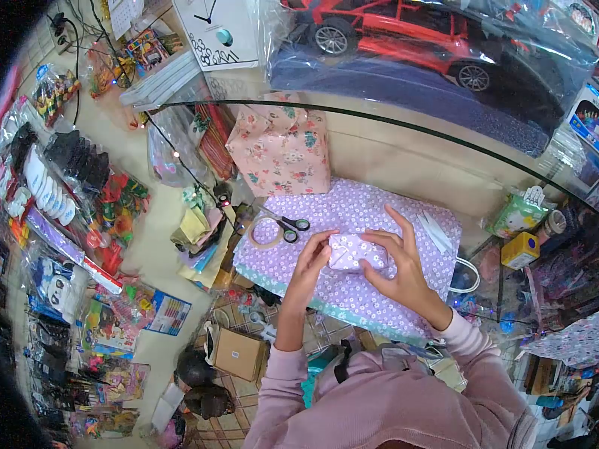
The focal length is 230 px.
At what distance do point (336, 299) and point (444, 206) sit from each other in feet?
1.19

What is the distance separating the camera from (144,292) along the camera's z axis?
85.6 cm

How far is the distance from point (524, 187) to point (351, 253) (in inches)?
15.91

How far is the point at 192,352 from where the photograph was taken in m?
1.19

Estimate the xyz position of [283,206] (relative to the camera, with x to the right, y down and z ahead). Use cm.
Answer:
(-4.3, -4.9, 61.4)

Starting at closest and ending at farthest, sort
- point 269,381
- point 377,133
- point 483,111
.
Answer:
1. point 483,111
2. point 269,381
3. point 377,133

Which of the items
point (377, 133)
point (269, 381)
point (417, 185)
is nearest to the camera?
point (269, 381)

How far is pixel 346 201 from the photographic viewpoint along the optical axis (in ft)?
1.88

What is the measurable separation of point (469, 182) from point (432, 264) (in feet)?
0.69

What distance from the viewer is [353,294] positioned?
467mm

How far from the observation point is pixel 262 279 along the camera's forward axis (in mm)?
530

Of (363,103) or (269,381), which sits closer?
(363,103)

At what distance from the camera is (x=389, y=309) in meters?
0.43

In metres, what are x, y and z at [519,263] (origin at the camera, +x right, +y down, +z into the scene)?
(0.532, 0.100, 0.362)

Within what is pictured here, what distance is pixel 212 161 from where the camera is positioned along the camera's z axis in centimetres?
63.5

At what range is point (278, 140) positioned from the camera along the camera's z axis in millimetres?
441

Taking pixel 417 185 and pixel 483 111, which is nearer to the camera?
pixel 483 111

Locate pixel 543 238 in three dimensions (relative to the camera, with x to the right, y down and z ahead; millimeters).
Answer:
(557, 35, 302)

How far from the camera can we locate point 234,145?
0.47 meters

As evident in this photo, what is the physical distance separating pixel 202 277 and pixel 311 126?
85.2cm

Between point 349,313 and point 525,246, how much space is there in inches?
17.16

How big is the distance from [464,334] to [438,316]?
0.268ft
